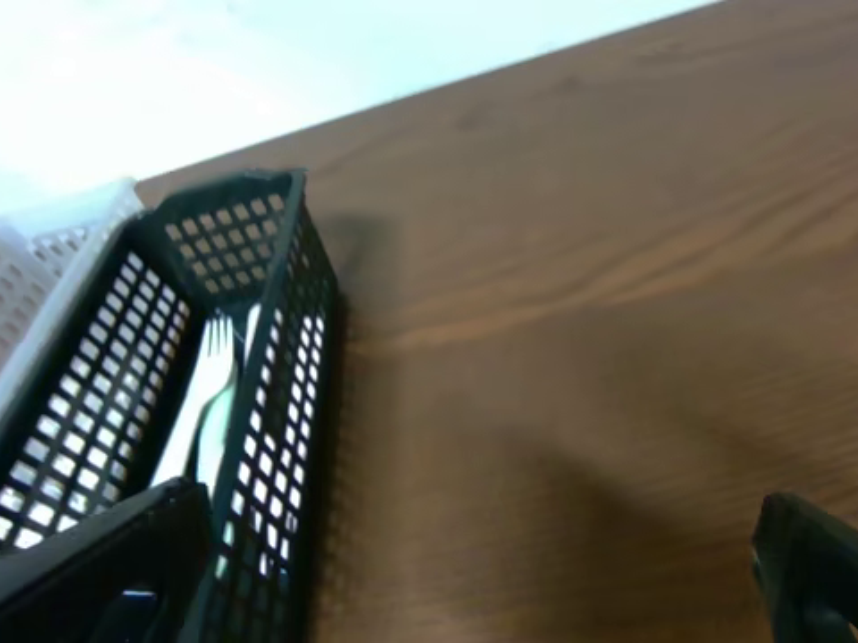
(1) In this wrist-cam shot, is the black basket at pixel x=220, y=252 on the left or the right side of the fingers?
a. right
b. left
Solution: b
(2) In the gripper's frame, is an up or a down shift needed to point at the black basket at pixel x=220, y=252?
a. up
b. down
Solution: b
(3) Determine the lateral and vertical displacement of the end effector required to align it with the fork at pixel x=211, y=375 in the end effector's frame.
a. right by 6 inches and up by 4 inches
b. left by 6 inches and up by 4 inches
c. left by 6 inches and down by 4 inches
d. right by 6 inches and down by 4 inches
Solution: c
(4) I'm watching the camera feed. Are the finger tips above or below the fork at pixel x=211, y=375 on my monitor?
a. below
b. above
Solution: a
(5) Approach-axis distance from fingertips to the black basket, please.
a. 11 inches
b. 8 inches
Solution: a
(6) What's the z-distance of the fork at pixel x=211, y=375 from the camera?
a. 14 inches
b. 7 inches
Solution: a
